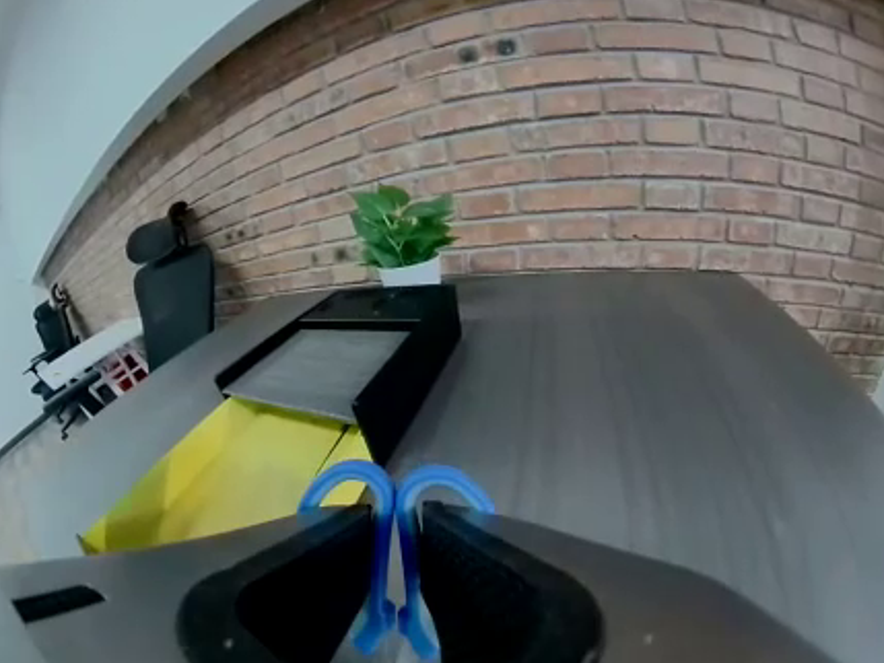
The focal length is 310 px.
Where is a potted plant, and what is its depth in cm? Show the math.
Location: (402, 233)
Edges: (359, 235), (452, 235)
Span in pixels = 452 - 359 = 93 px
Physical span ≈ 13.5 cm
Distance from the camera = focal length × physical span / span in pixels = 310 × 13.5 / 93 = 45.0 cm
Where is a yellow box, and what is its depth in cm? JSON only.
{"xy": [213, 478], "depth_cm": 27.0}
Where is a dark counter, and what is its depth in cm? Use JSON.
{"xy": [683, 377], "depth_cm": 25.5}
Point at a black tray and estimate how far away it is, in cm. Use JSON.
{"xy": [349, 365], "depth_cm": 30.8}
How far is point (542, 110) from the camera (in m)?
0.427
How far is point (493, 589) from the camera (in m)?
0.063
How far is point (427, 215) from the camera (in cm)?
39.7
